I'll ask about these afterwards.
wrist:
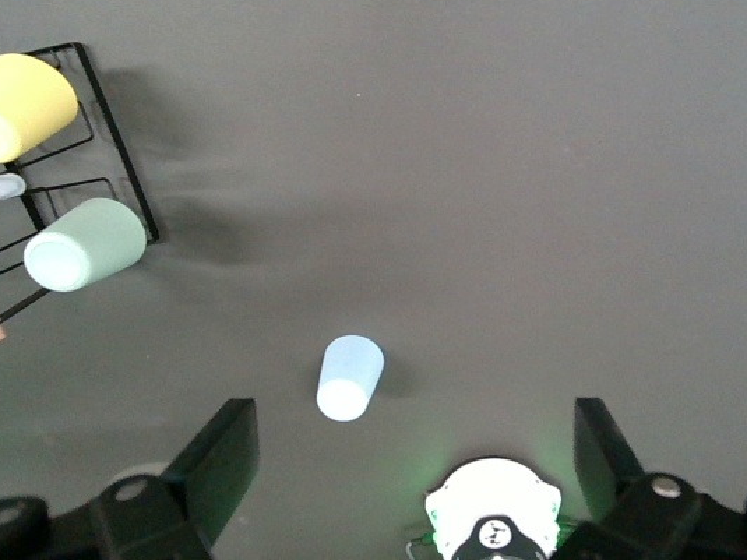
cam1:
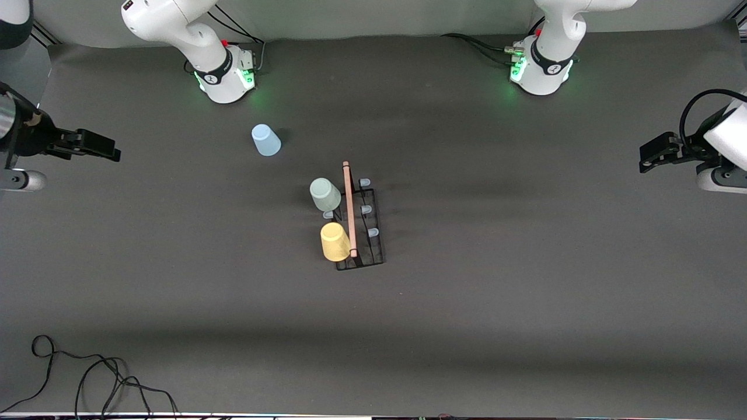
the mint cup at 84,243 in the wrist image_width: 2.8 inches
